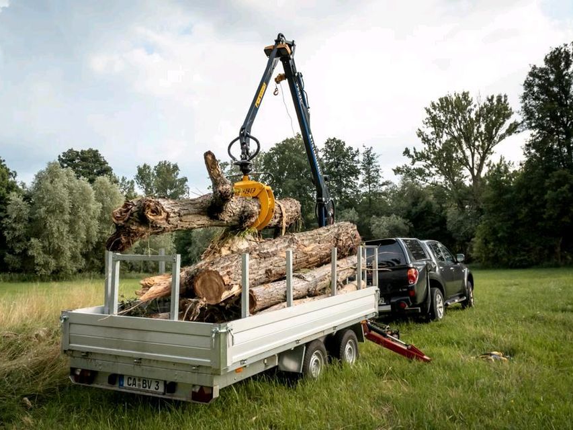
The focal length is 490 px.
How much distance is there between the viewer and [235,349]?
387 cm

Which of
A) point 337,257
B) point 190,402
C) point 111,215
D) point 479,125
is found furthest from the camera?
point 479,125

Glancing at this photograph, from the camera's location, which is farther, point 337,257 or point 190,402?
point 337,257

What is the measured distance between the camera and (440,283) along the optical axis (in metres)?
9.73

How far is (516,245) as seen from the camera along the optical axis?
34.8 m

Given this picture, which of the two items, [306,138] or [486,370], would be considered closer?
[486,370]

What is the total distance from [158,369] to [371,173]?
48.2m

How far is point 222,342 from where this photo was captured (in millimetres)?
3733

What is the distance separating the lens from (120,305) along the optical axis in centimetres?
535

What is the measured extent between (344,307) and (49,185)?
31.7 m

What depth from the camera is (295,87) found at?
418 inches

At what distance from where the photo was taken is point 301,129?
10860 mm

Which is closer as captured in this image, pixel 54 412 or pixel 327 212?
pixel 54 412

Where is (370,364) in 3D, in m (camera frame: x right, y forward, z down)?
(1.02, 5.99, 1.82)

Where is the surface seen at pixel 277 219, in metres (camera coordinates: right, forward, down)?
(-0.16, 8.09, 0.07)

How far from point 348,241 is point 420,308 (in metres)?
2.12

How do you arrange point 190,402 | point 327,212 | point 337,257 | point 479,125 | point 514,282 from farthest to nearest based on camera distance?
point 479,125, point 514,282, point 327,212, point 337,257, point 190,402

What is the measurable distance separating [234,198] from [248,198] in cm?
49

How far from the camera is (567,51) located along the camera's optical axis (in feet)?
119

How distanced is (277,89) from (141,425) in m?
7.97

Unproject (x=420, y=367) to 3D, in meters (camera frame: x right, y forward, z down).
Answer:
(1.59, 5.85, 1.81)

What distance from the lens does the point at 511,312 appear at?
33.5 feet

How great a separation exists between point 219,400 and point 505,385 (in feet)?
9.36
